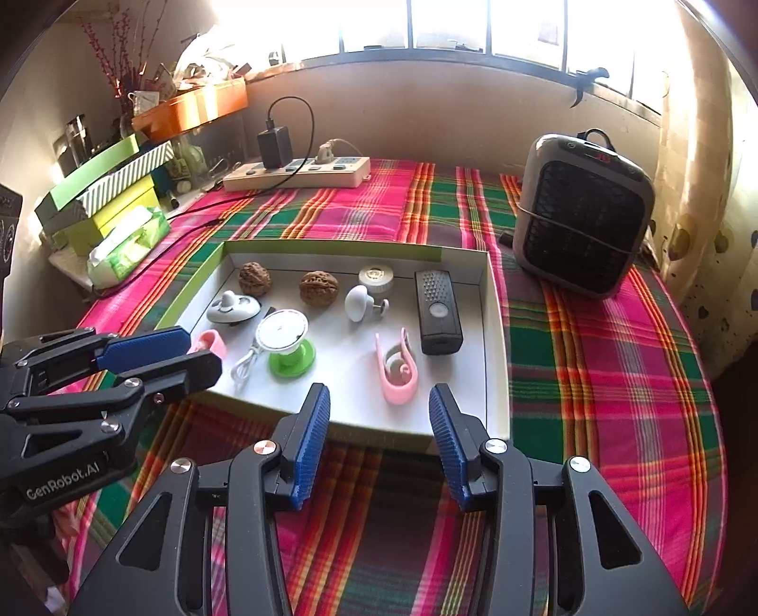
The camera sees the black remote at a depth of 18.9 centimeters.
The small heater at (585, 208) and the power strip at (346, 172) are 31.1 centimeters apart.
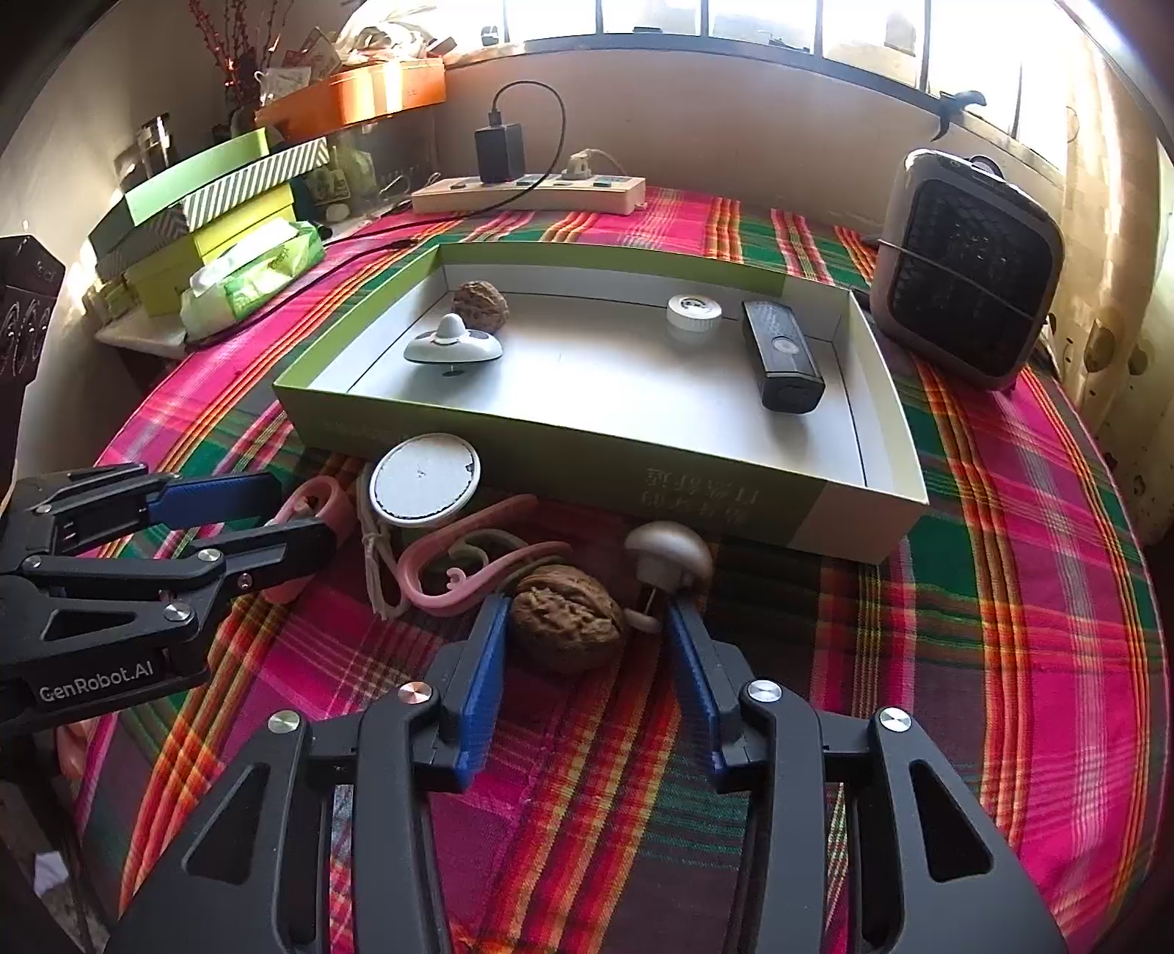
The camera sees the walnut at (564, 617) at a depth of 10.8 centimeters.
The power strip at (601, 194) and the box at (596, 409) are 29.8 centimeters apart.
